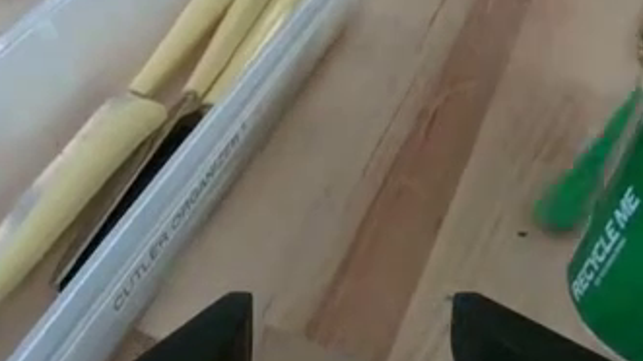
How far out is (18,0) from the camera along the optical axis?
35.8 cm

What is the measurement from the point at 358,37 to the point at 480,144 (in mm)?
93

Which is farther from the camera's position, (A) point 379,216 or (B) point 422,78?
(B) point 422,78

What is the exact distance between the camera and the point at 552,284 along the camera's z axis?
0.232 meters

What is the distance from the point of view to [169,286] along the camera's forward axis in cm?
23.3

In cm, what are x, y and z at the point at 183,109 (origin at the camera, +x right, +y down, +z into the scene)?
(-6.3, -3.2, 28.4)

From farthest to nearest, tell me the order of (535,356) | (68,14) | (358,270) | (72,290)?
(68,14), (358,270), (72,290), (535,356)

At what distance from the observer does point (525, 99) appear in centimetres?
29.9

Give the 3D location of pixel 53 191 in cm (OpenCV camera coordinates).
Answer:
(-11.0, 0.4, 25.3)

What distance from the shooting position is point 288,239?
0.247m

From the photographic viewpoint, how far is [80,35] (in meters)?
0.286

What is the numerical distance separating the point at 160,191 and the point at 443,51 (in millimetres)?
184

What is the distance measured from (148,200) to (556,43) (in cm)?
23.1

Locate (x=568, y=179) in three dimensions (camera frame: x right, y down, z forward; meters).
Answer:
(0.097, 0.000, 0.251)

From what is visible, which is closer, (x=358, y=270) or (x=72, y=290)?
(x=72, y=290)

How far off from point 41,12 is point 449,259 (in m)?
0.195

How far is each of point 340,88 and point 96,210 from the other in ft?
0.418

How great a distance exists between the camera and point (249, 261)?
9.49 inches

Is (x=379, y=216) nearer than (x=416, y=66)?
Yes

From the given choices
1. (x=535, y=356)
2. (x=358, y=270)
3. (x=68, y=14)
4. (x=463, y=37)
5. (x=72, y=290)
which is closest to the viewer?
(x=535, y=356)

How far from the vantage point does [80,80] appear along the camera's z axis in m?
0.293

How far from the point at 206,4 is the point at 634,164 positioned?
23.0 centimetres

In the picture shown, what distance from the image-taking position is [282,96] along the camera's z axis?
0.286 metres
